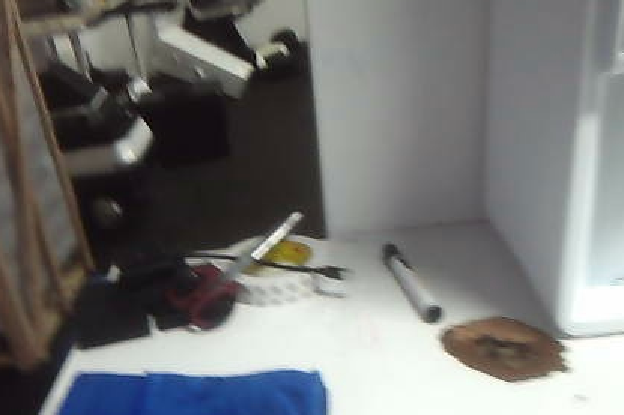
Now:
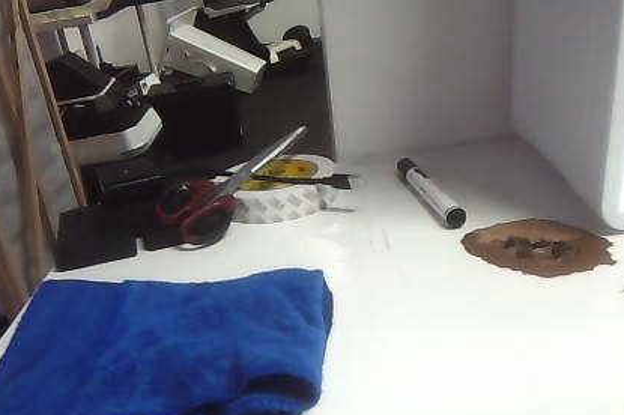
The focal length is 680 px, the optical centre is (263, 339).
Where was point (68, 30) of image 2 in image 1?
[58, 37]
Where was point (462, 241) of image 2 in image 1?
[439, 337]
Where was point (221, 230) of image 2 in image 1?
[226, 312]
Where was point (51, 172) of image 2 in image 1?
[46, 188]
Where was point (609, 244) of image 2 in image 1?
[564, 349]
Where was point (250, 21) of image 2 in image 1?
[237, 23]
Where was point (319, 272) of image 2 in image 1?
[316, 375]
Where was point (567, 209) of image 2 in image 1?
[530, 310]
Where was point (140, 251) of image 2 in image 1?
[153, 331]
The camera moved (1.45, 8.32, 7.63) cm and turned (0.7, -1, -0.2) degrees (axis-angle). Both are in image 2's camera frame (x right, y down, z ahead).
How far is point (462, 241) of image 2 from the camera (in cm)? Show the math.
Match in image 1: (439, 337)
Lens distortion: small
With the camera's turn undone = (439, 337) rotated by (-0.7, 1, 0.2) degrees = (452, 346)
Shift in y = 346 − 241 = 105 px
Pixels from centre = 346 − 339 = 7 px
Depth = (focal length × move down − pixels from centre × move ahead) / shift = (680 × 8.32 − 7 × 7.63) / 105 = (5657.6 − 53.41) / 105 = 5604.19 / 105 = 53.4 cm
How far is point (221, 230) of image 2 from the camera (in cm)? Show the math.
Match in image 1: (226, 312)
Lens distortion: small
With the camera's turn undone = (226, 312) rotated by (-0.7, 1, 0.2) degrees = (238, 320)
Shift in y = 320 − 230 = 90 px
Pixels from centre = 320 − 339 = -19 px
Depth = (focal length × move down − pixels from centre × move ahead) / shift = (680 × 8.32 − (-19) × 7.63) / 90 = (5657.6 − (-144.97)) / 90 = 5802.57 / 90 = 64.5 cm
